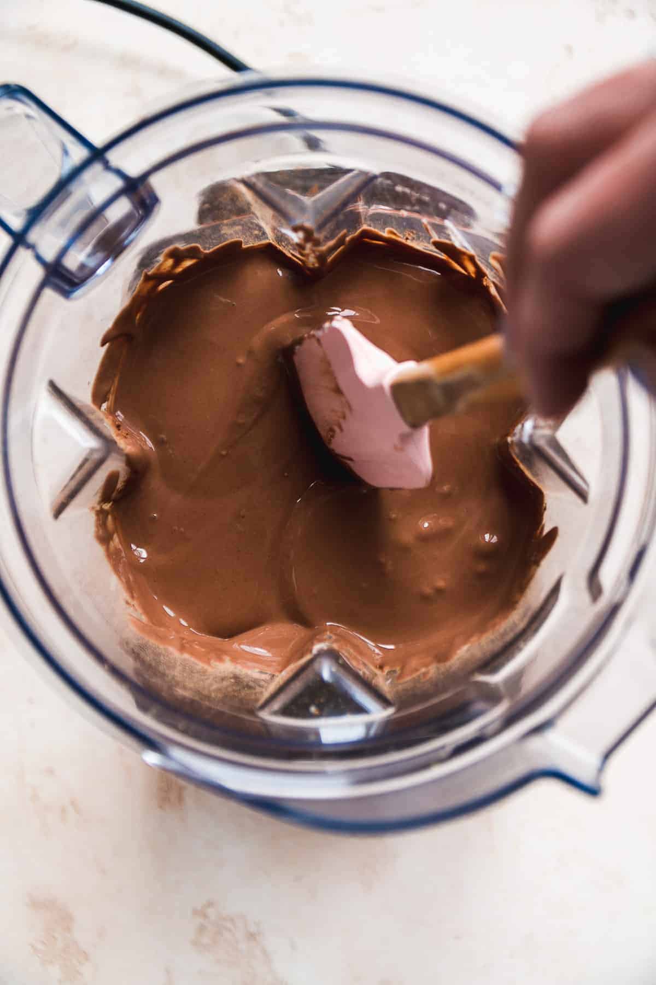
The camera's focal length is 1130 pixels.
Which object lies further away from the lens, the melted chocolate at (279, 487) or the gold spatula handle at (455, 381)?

melted chocolate

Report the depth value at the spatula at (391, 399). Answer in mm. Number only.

259

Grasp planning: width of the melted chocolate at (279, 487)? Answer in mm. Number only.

127

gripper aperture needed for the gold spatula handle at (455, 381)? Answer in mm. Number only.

12

